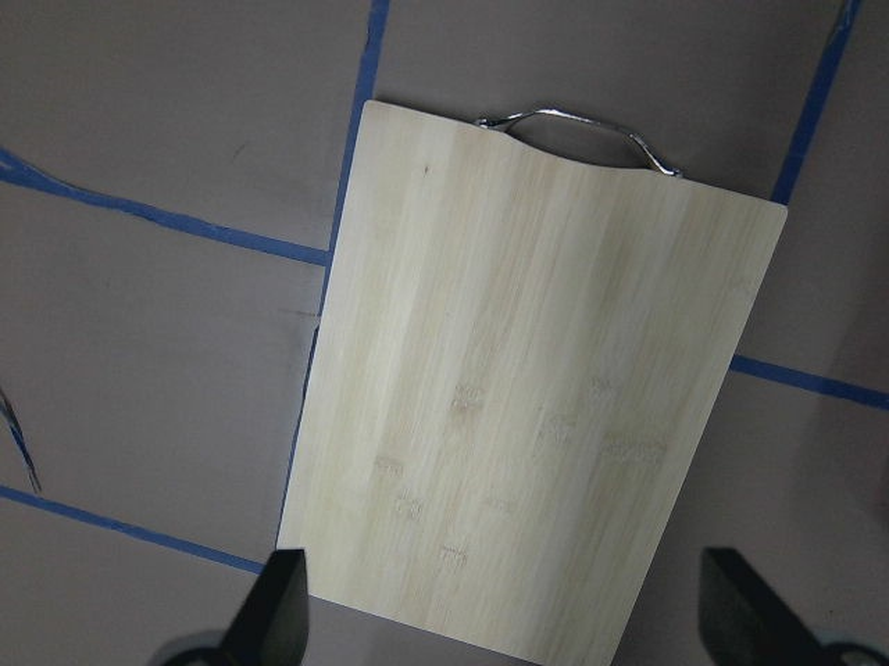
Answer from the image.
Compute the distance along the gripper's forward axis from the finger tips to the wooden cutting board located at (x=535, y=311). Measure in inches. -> About 9.0 in.
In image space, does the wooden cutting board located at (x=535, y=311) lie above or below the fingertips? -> The wooden cutting board located at (x=535, y=311) appears above the fingertips in the photo.
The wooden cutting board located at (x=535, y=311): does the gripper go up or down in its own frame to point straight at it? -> You'd move up.
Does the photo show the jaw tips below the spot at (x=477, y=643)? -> No.
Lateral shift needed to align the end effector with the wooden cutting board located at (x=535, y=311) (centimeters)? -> That's 3.7 cm right.
